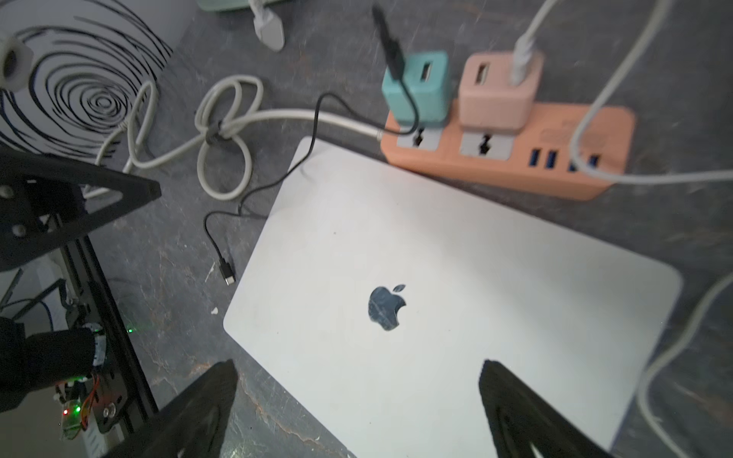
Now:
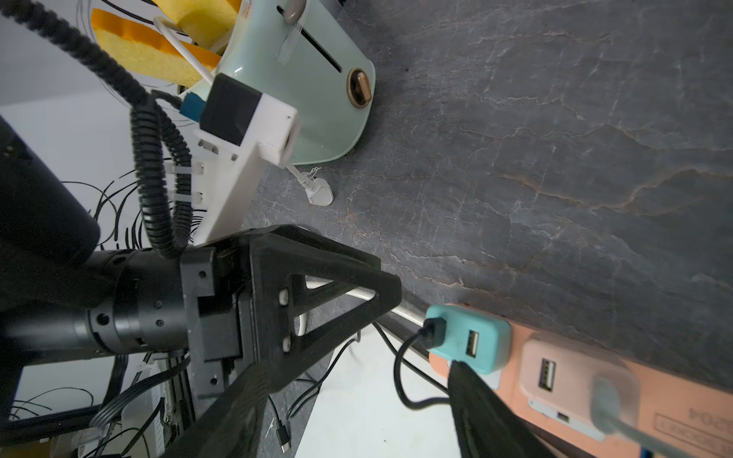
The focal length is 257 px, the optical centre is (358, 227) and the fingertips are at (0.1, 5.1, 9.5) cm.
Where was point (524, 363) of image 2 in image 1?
[466, 71]
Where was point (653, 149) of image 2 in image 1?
out of view
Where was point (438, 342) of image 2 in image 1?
[398, 70]
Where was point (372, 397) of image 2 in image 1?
[324, 203]
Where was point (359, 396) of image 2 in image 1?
[310, 208]
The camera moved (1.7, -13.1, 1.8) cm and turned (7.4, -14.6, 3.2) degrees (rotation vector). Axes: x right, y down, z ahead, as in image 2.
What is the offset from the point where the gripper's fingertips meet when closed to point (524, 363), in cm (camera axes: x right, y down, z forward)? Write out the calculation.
In image 1: (466, 71)
Lens distortion: small
With the camera's turn undone = (466, 71) rotated by (-7.4, 14.6, -3.2) degrees = (533, 87)
Parallax in y = 87 - 363 = -276 px
Pixels from centre = 87 - 227 = -140 px
Depth = (focal length · move down - pixels from centre · move ahead) / parallax = (257 · (-13.1) - (-140) · 1.8) / (-276) = (-3366.7 - (-252)) / (-276) = -3114.7 / (-276) = 11.3 cm
Right of the camera ≈ 7.3 cm
Down from the camera ≈ 5.6 cm
Offset = (right, down, depth) - fingertips = (7.3, 5.6, 11.3) - (0.1, 5.1, 9.5) = (7.2, 0.5, 1.8) cm
Between the fingers? no
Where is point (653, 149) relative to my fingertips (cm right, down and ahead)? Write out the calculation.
In image 1: out of view, so can't triangulate
Depth by eye ≈ 16.7 cm
Right of the camera ≈ 19.2 cm
Down from the camera ≈ -4.7 cm
Offset = (right, down, depth) - fingertips = (19.2, -4.7, 16.7) - (0.1, 5.1, 9.5) = (19.1, -9.8, 7.2) cm
Between the fingers? no
